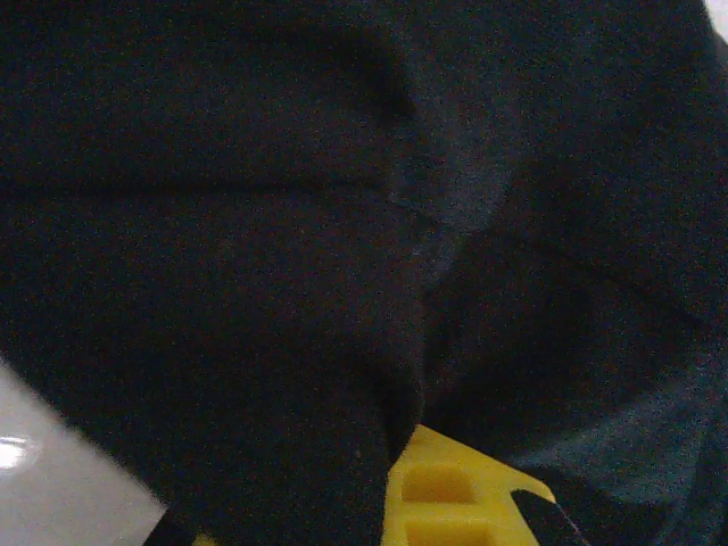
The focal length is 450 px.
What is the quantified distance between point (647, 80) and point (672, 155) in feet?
0.076

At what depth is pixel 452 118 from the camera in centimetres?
10.1

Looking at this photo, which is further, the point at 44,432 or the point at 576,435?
the point at 576,435

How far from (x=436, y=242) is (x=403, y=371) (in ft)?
0.128

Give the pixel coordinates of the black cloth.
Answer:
(284, 284)

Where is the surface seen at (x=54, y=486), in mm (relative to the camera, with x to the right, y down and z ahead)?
(-54, 38, 79)

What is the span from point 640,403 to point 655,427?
0.011 m

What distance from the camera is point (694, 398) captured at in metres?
0.142

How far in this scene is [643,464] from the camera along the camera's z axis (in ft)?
0.459

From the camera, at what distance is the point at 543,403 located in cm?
12.3

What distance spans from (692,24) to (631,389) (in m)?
0.103

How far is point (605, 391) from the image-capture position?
12.9 cm

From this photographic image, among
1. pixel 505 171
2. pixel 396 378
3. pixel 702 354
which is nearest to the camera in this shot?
pixel 396 378

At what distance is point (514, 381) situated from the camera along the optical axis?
0.396 ft

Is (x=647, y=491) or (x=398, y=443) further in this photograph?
(x=647, y=491)

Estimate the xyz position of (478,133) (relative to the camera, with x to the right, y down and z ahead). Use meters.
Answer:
(0.029, -0.034, 0.108)

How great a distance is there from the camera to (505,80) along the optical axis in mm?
108

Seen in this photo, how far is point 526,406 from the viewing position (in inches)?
4.76
